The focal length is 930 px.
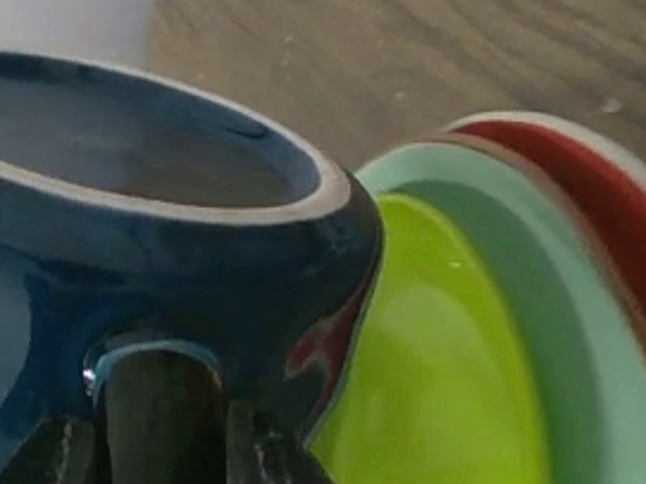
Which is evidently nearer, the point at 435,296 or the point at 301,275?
the point at 301,275

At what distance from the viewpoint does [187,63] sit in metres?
0.608

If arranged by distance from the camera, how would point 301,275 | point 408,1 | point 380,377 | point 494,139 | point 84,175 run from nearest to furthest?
1. point 301,275
2. point 84,175
3. point 494,139
4. point 380,377
5. point 408,1

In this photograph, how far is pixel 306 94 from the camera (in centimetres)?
45.5

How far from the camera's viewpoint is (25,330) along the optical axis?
0.302 ft

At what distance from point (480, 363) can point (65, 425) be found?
0.182 m

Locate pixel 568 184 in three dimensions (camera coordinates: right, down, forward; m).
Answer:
(0.058, -0.014, 0.237)

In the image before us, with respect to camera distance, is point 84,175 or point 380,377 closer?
point 84,175

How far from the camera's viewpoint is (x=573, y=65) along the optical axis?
303mm

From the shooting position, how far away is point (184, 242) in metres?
0.101

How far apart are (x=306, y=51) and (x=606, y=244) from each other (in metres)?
0.263

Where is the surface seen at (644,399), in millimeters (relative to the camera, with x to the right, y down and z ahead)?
(62, 30, 203)

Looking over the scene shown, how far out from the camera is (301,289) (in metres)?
0.113

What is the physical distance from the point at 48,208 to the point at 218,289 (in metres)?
0.020

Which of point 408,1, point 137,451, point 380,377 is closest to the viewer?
point 137,451

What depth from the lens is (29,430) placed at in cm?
9.3

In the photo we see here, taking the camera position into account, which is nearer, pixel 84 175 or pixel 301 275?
pixel 301 275

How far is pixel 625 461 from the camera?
212 millimetres

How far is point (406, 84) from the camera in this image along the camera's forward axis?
38.2cm

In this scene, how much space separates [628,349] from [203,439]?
5.55 inches

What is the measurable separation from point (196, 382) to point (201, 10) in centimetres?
53.2

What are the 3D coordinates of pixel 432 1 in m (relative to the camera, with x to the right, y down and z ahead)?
(0.043, -0.095, 0.370)

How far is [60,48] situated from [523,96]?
50.9 centimetres
